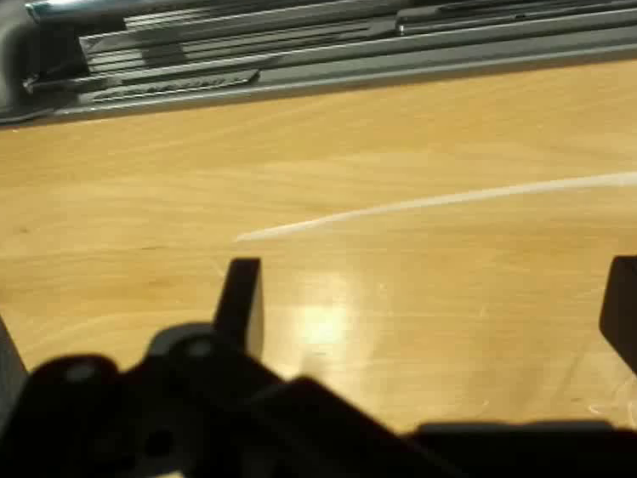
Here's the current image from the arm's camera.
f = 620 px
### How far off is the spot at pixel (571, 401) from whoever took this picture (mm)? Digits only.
357

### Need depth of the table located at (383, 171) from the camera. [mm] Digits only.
304

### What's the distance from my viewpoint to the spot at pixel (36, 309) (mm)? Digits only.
379

